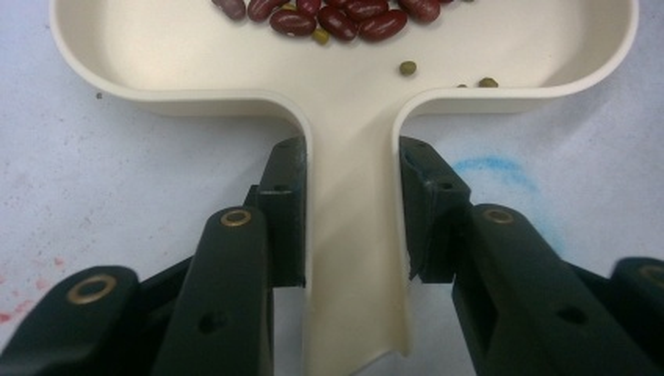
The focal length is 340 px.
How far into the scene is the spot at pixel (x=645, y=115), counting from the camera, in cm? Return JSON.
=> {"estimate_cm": 11}
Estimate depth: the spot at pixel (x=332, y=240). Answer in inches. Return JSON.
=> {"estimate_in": 4}
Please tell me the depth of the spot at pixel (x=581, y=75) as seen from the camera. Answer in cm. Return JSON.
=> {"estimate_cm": 9}
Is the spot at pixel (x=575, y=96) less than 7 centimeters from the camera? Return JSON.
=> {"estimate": false}
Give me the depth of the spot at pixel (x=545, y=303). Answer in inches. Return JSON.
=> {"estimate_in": 2}
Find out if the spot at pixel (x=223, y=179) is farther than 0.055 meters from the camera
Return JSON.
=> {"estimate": true}
